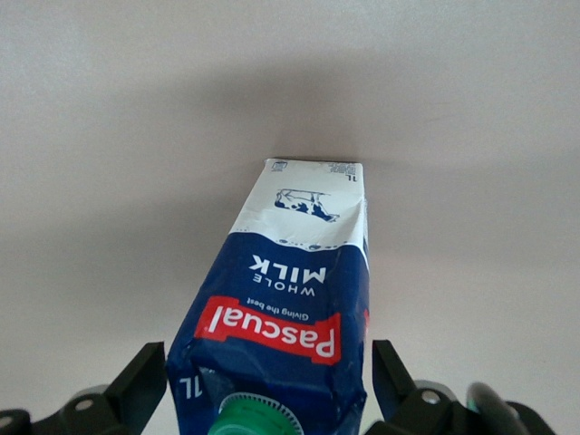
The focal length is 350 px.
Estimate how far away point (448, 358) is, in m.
0.349
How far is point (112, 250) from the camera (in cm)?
33.7
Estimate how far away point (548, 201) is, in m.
0.263
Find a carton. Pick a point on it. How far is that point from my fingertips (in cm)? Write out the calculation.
Where the fingertips would meet: at (269, 346), depth ≈ 16.4 cm
Carton: at (290, 299), depth ≈ 14.7 cm
Ahead = object depth - fingertip depth = 14.7 - 16.4 = -1.7 cm
Right of the fingertips ≈ 1.0 cm
Down from the fingertips ≈ -2.6 cm
Total distance = √(ahead² + right² + down²) = √((-1.7)² + 1.0² + (-2.6)²) = 3.3 cm
